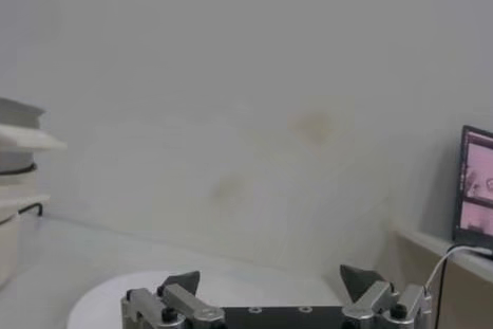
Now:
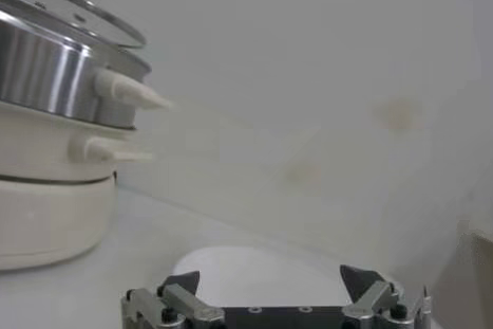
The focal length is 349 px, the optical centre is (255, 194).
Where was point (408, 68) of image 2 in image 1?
[319, 84]
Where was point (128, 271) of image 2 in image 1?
[38, 308]
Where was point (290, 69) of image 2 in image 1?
[209, 91]
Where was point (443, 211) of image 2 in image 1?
[366, 213]
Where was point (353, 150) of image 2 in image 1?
[276, 164]
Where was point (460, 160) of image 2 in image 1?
[377, 165]
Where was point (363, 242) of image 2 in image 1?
[295, 250]
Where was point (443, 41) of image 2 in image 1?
[350, 58]
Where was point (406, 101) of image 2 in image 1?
[322, 114]
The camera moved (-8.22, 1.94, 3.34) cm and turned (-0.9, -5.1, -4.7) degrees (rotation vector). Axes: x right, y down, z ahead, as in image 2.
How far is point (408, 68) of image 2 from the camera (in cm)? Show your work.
Same point in image 1: (319, 84)
Lens distortion: small
Without the rotation = (319, 84) rotated by (0.9, 5.1, 4.7) degrees = (361, 83)
Disparity in x = 361 − 408 = -47 px
Pixels from centre = 361 − 255 = 106 px
Depth = (focal length × move right − pixels from centre × move ahead) ÷ disparity = (349 × (-8.22) − 106 × 3.34) ÷ (-47) = (-2868.78 − 354.04) ÷ (-47) = -3222.82 ÷ (-47) = 68.6 cm
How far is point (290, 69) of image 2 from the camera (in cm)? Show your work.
Same point in image 1: (209, 91)
Lens distortion: small
Without the rotation = (209, 91) rotated by (0.9, 5.1, 4.7) degrees = (249, 84)
Disparity in x = 249 − 290 = -41 px
Pixels from centre = 249 − 255 = -6 px
Depth = (focal length × move right − pixels from centre × move ahead) ÷ disparity = (349 × (-8.22) − (-6) × 3.34) ÷ (-41) = (-2868.78 − (-20.04)) ÷ (-41) = -2848.74 ÷ (-41) = 69.5 cm
